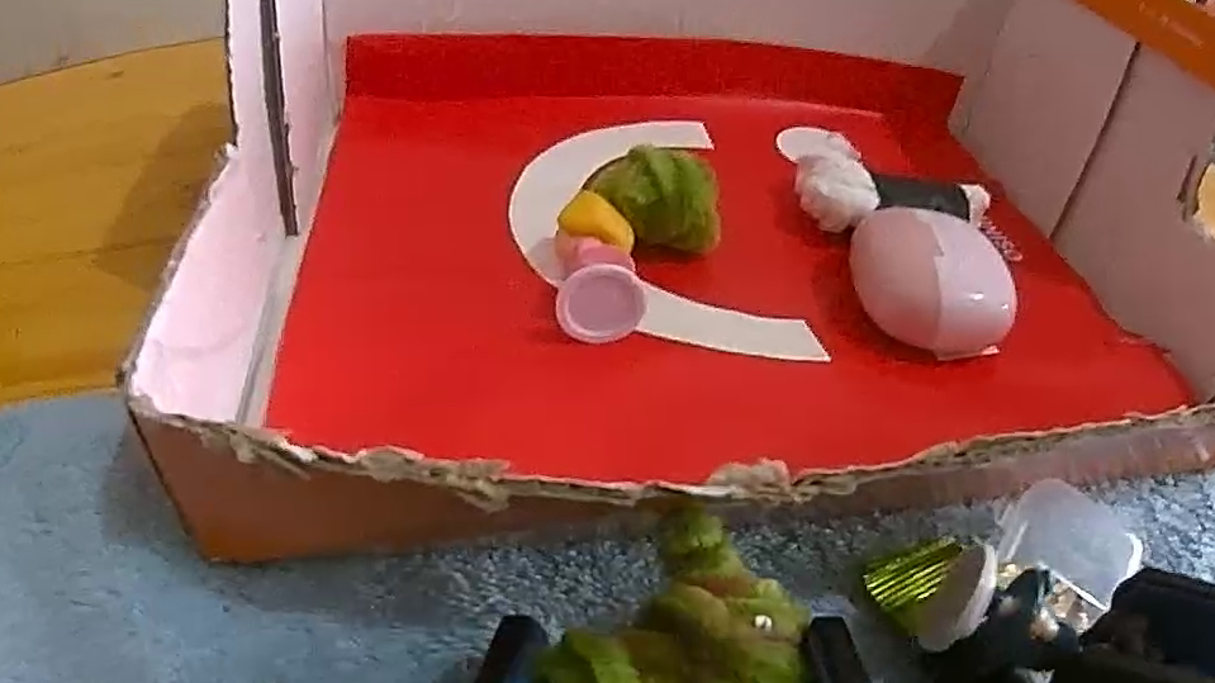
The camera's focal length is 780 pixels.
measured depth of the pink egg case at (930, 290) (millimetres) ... 190
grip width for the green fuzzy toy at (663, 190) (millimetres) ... 36
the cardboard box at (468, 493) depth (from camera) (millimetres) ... 105
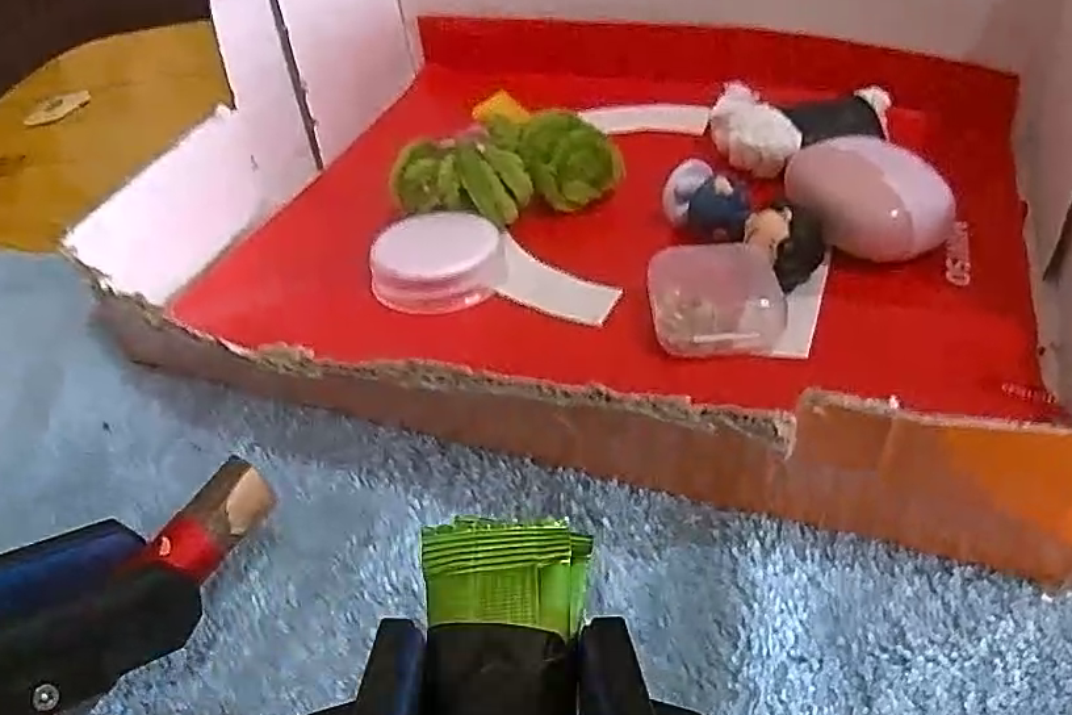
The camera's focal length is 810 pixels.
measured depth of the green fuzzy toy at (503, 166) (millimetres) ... 237
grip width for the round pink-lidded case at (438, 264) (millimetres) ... 38
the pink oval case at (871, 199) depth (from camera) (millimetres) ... 201
